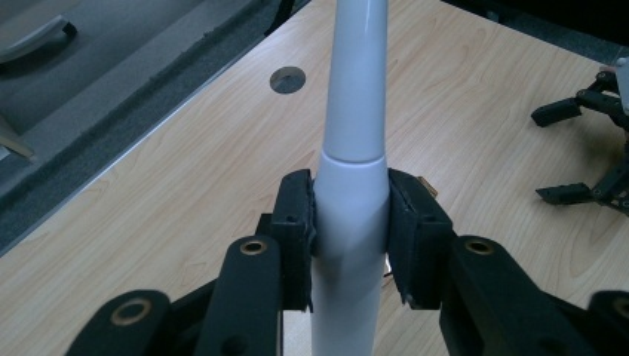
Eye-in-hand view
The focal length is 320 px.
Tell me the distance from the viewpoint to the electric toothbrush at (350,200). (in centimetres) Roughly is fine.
About 9 centimetres from the camera.
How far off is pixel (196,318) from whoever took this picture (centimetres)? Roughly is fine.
It's roughly 7 centimetres from the lens.
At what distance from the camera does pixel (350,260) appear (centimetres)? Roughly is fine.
The depth is 9 centimetres.
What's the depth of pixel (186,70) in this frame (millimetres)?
1294 millimetres, roughly.
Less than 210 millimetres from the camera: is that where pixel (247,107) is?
No
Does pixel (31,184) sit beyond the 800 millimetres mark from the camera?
Yes
